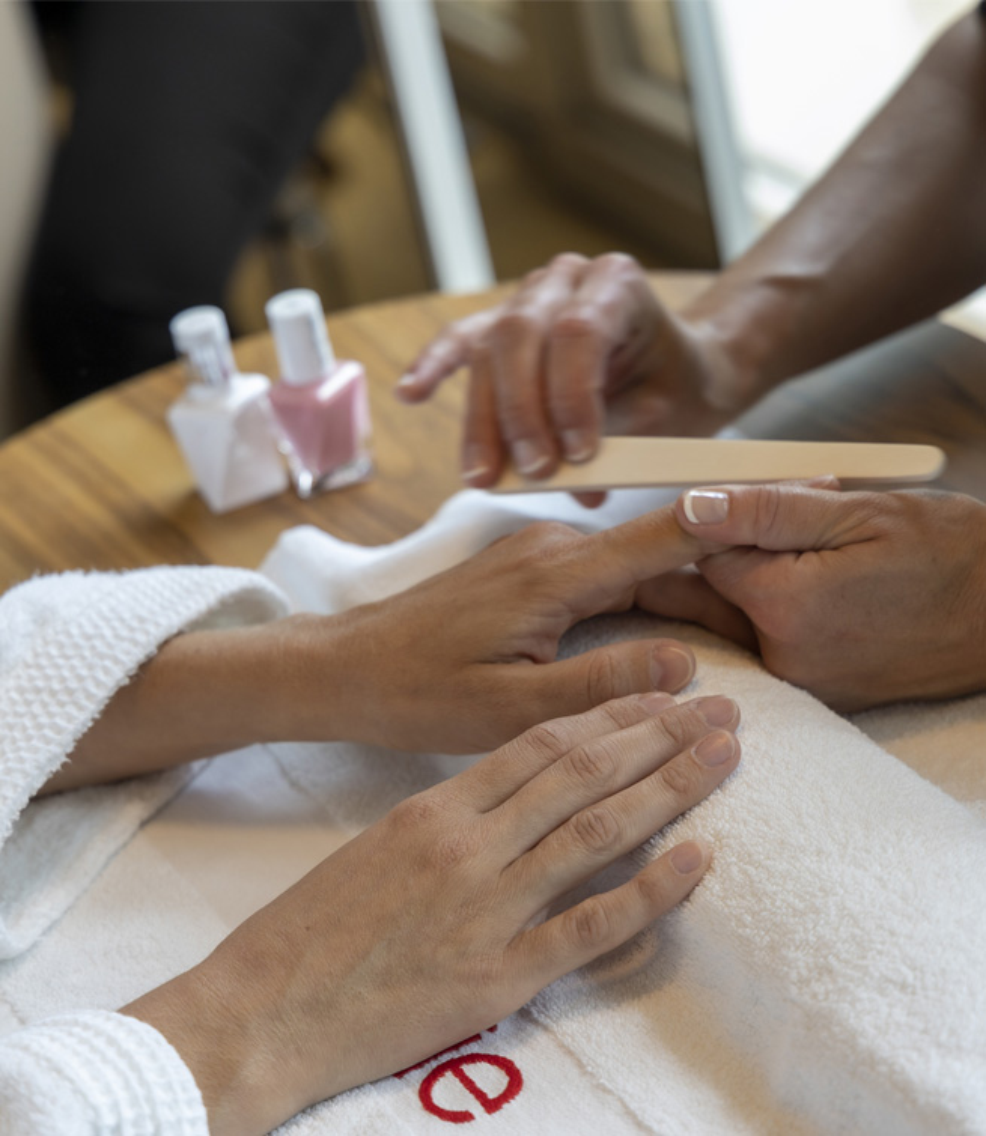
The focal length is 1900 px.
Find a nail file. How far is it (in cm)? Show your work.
Pixel: (730, 465)
Edge pixels: (500, 479), (943, 456)
Apparent span = sqrt((943 - 500)^2 + (479 - 456)^2) = 444 px
Physical span ≈ 14.1 cm
Distance from the camera = focal length * physical span / apparent span = 1900 * 14.1 / 444 = 60.3 cm
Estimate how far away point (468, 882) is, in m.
0.525
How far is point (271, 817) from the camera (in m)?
0.605
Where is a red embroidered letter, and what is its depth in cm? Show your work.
Pixel: (470, 1087)
Edge pixels: (420, 1097), (521, 1076)
Apparent span = sqrt((521 - 420)^2 + (1097 - 1076)^2) = 103 px
Physical span ≈ 2.8 cm
Distance from the camera = focal length * physical span / apparent span = 1900 * 2.8 / 103 = 51.7 cm
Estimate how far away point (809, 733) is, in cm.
54.4
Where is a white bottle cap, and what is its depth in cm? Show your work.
Pixel: (300, 336)
Edge pixels: (291, 291), (310, 381)
Apparent span = sqrt((310 - 291)^2 + (381 - 291)^2) = 92 px
Physical span ≈ 3.4 cm
Distance from the camera = focal length * physical span / apparent span = 1900 * 3.4 / 92 = 70.2 cm
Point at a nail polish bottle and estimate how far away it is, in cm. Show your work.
Pixel: (223, 417)
Edge pixels: (193, 307), (247, 503)
Apparent span = sqrt((247 - 193)^2 + (503 - 307)^2) = 203 px
Physical span ≈ 7.8 cm
Distance from the camera = focal length * physical span / apparent span = 1900 * 7.8 / 203 = 73.0 cm
